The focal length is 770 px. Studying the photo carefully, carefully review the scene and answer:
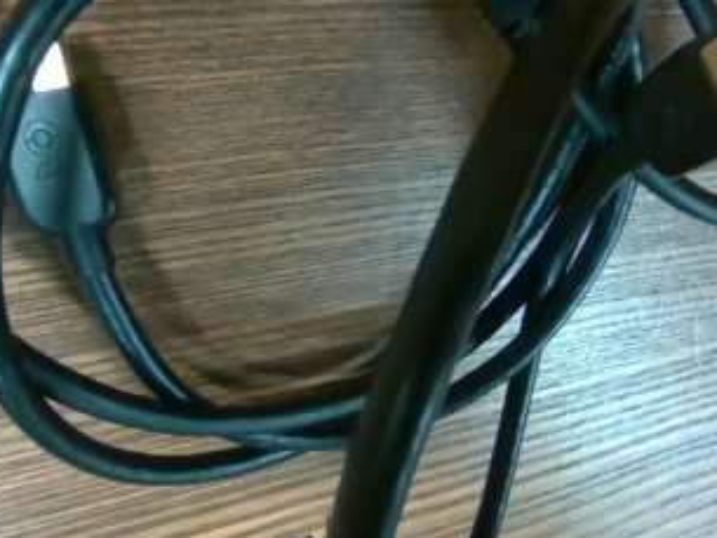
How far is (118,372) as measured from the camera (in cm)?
14.2

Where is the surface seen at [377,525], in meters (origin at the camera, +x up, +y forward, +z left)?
(-0.023, 0.068, -0.002)

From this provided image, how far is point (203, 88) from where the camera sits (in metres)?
0.125

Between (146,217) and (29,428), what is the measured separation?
40 mm

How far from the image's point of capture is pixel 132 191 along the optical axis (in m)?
0.128

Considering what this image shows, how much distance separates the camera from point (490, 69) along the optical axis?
14.6cm

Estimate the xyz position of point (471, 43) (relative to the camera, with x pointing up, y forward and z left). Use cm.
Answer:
(4.1, 14.2, -2.0)

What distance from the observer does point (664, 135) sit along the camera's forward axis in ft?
0.344

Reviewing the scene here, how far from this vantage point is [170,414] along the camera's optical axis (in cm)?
12.8

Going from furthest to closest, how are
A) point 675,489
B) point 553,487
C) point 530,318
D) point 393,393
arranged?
point 675,489
point 553,487
point 530,318
point 393,393

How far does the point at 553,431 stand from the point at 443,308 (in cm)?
15.3

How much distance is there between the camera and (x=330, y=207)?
145 millimetres

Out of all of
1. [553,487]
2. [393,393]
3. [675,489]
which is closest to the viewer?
[393,393]

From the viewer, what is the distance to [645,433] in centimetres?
21.9

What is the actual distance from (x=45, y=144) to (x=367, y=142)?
2.26 inches

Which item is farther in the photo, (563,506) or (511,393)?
(563,506)

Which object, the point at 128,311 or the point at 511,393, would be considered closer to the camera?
the point at 128,311

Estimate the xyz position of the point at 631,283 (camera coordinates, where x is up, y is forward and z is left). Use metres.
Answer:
(-0.004, 0.188, -0.067)

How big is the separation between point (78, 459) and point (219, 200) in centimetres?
5.0

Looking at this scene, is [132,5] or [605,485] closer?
[132,5]

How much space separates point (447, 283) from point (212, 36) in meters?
0.078

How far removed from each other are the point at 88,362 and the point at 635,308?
0.131 meters

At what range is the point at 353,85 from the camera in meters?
0.136
